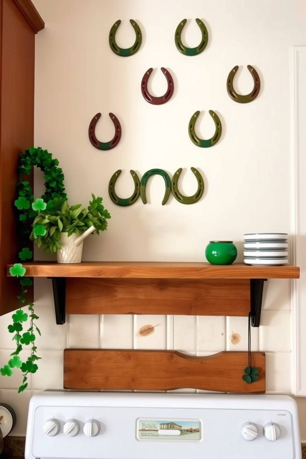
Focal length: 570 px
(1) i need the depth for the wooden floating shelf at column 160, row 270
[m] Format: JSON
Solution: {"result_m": 1.392}
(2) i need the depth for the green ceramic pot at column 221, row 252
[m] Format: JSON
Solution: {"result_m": 1.470}
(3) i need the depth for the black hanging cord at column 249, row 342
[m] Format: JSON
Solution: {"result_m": 1.569}
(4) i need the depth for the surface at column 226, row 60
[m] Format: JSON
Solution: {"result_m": 1.614}
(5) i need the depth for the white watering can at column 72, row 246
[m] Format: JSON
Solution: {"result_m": 1.485}
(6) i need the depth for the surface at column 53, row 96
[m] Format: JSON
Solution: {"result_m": 1.639}
